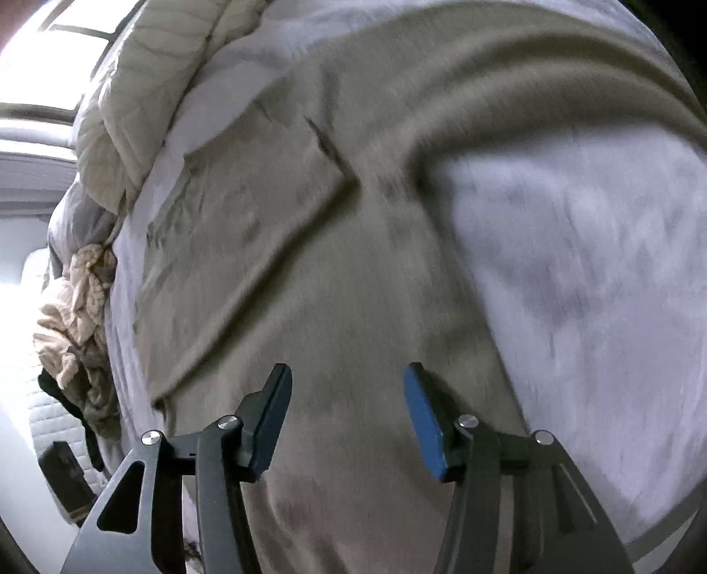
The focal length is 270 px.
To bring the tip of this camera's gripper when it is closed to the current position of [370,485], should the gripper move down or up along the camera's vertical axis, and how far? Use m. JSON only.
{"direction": "down", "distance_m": 0.069}

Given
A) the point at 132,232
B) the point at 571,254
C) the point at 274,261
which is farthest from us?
the point at 132,232

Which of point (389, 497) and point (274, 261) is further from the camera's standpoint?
point (274, 261)

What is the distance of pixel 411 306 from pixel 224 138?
0.249 m

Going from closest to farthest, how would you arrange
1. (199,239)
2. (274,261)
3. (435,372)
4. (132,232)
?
(435,372), (274,261), (199,239), (132,232)

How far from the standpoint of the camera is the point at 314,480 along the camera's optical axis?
14.6 cm

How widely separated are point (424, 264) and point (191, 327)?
22.4cm

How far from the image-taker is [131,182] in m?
0.317

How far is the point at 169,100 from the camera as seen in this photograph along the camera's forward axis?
24.2cm

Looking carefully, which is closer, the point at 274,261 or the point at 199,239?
the point at 274,261

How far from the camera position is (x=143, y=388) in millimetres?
350

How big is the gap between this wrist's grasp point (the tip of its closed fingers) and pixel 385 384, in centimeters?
2.0

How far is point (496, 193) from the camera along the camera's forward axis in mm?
100

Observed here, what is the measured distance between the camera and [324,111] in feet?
0.561

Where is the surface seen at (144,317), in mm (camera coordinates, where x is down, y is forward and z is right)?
(27, 324, -307)

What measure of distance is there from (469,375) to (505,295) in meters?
0.039

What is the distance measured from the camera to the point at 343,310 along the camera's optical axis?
153mm

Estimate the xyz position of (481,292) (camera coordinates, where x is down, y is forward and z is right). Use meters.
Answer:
(-0.003, 0.109, 0.058)

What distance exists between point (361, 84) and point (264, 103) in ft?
0.361

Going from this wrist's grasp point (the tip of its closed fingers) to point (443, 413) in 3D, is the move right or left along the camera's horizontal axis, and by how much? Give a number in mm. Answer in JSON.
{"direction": "right", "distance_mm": 30}

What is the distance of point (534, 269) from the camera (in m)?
0.093

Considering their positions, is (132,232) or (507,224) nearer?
(507,224)

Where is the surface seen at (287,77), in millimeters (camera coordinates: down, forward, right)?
(-209, 187, -57)

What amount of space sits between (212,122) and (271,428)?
302mm

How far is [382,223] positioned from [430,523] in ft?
0.560

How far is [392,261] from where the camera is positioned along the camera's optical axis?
0.453 ft

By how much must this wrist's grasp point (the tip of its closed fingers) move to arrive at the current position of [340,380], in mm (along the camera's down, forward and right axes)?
(9, 18, -6)
